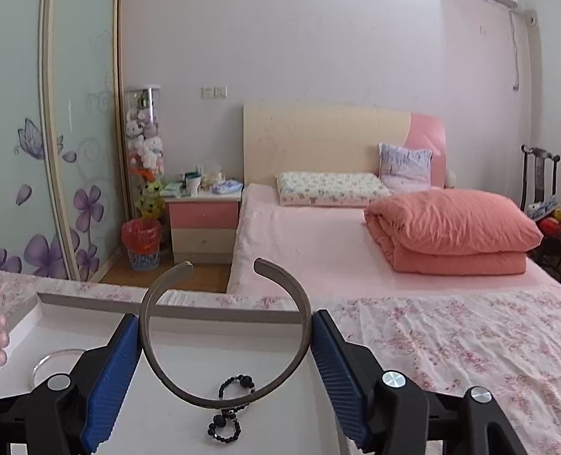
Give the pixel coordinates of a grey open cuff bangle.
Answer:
(222, 340)

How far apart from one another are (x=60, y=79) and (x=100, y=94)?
18.46 inches

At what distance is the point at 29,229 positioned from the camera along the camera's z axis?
1.126m

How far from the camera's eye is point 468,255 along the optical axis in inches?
41.32

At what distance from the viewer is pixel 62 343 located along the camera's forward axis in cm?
26.3

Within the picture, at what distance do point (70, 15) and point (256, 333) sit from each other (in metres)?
1.913

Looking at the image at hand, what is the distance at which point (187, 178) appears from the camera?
6.602 feet

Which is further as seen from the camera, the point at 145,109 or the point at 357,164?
the point at 357,164

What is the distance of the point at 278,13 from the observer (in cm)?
186.0

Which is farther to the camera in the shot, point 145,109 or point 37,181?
point 145,109

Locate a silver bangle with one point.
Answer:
(56,361)

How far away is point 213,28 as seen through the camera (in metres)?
1.871

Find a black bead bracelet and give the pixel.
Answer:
[220,421]

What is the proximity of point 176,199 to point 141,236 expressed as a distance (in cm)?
31.8

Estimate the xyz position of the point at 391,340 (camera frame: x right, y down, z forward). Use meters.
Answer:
(0.125, 0.120, 0.321)

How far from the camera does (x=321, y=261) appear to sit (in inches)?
46.79

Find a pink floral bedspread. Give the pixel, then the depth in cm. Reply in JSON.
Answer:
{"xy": [487, 366], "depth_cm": 26.8}

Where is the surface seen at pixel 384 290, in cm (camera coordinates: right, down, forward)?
(34.9, 20.5, 101.4)

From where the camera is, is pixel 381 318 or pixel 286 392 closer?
pixel 286 392

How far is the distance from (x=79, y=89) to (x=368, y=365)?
1957mm

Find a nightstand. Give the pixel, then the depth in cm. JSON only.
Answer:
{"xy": [204, 221], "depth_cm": 195.0}

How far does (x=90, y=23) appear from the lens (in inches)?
55.93
